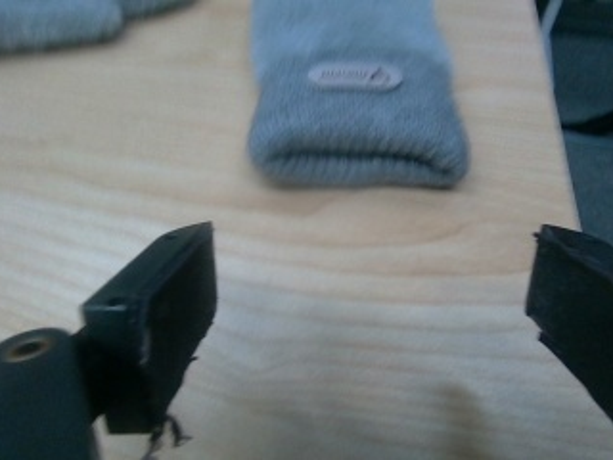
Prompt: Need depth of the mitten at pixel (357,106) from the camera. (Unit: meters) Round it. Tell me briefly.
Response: Close to 0.16 m.

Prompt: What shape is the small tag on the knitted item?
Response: An elongated rounded oval

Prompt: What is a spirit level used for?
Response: It is used to check whether a surface is perfectly horizontal or vertical.

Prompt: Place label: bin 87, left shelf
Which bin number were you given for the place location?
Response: The bin number is 87.

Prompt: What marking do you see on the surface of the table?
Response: It has a light wood grain with wavy streaks.

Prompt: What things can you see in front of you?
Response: Knitted items, a tabletop, black gripper fingers

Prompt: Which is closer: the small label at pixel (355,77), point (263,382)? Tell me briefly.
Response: Should be point (263,382).

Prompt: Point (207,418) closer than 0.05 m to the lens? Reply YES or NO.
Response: NO

